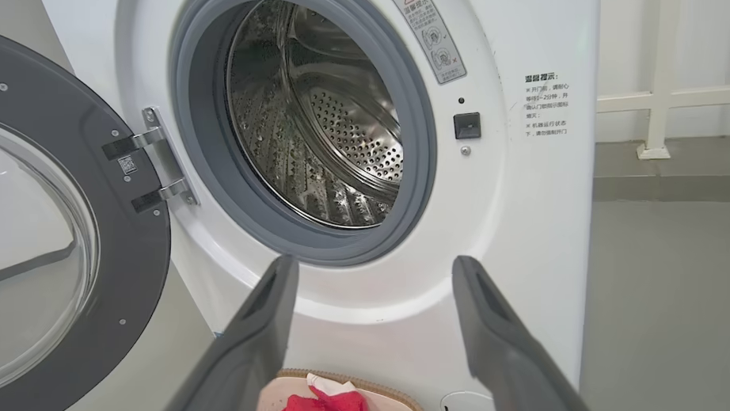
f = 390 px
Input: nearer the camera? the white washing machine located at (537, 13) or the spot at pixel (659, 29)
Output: white washing machine located at (537, 13)
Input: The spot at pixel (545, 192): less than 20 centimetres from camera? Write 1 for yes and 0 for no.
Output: 0
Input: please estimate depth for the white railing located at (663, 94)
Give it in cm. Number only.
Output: 81.8
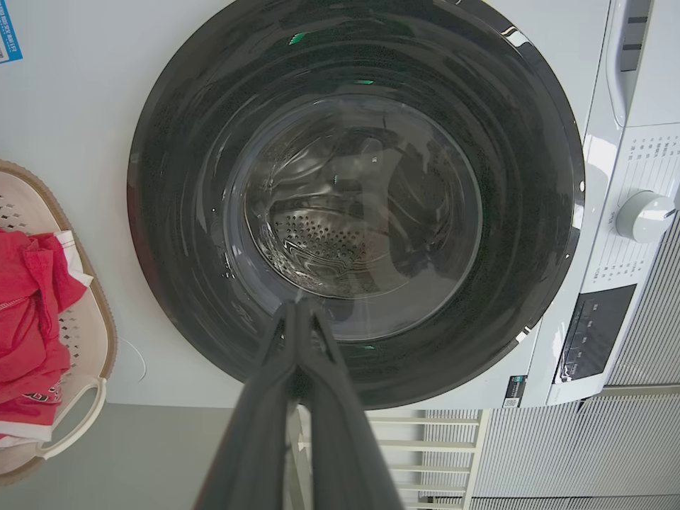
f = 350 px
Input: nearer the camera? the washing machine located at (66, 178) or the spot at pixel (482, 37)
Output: spot at pixel (482, 37)
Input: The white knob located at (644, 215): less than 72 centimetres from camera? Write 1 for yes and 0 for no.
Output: 1
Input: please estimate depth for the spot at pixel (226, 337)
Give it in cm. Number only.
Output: 40.1
